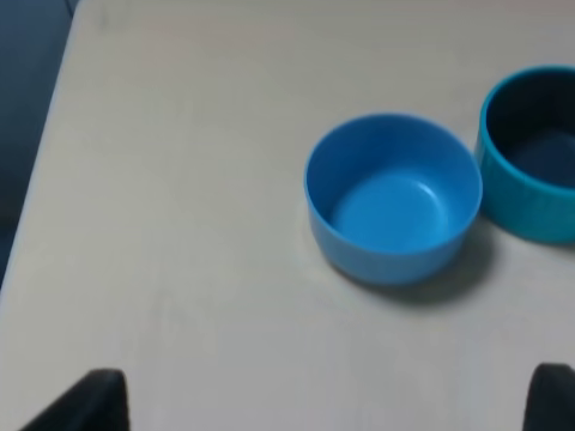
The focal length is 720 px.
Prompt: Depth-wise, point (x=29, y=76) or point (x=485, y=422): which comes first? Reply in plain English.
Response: It's point (x=485, y=422).

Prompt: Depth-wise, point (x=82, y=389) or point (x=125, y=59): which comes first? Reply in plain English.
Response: It's point (x=82, y=389).

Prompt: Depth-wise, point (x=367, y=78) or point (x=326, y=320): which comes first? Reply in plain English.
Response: It's point (x=326, y=320).

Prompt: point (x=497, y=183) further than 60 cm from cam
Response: No

